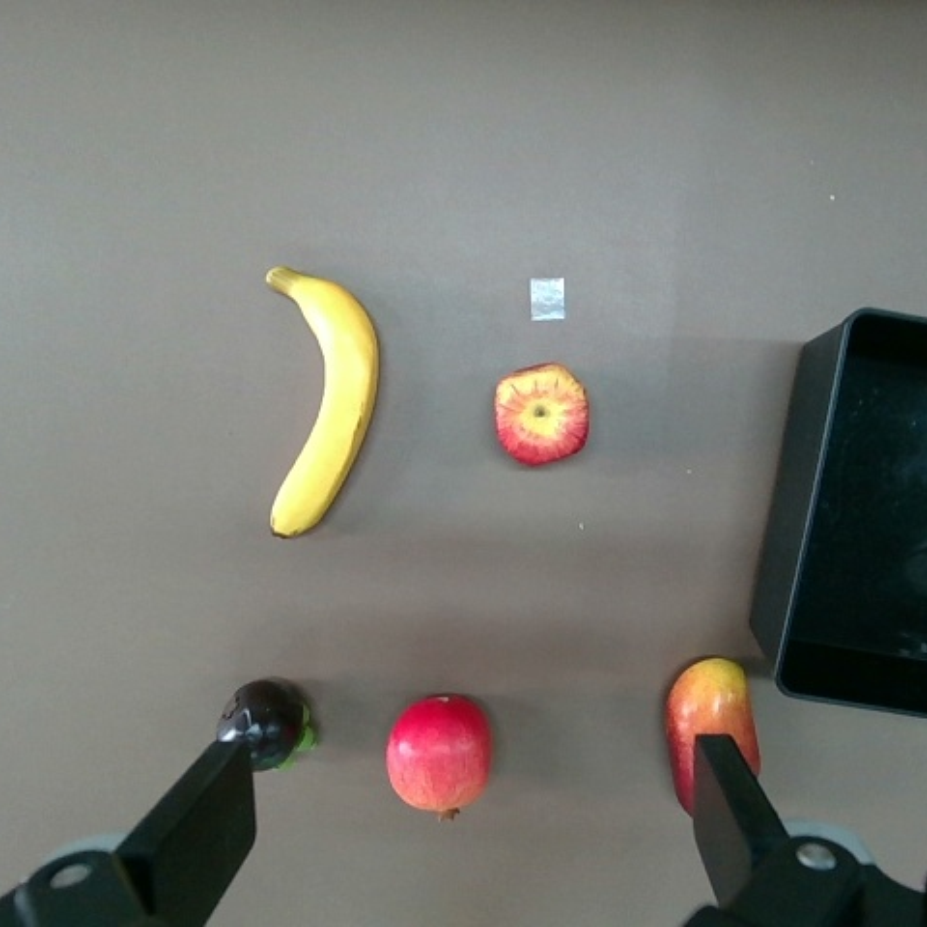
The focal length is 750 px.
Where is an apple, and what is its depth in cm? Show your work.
Location: (539, 400)
Edge pixels: (541, 365), (541, 464)
Size in the image = 464 − 365 = 99 px
Real size ≈ 6.5 cm
Distance = focal length × real size ÷ size in the image = 750 × 6.5 ÷ 99 = 49.2 cm
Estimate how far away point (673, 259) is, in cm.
53.7
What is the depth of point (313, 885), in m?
0.591
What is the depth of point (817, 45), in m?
0.521
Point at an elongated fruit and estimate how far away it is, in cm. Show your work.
Location: (709, 700)
Edge pixels: (666, 741), (753, 725)
Size in the image = √((753 − 666)² + (741 − 725)²) = 88 px
Real size ≈ 6.4 cm
Distance = focal length × real size ÷ size in the image = 750 × 6.4 ÷ 88 = 54.5 cm
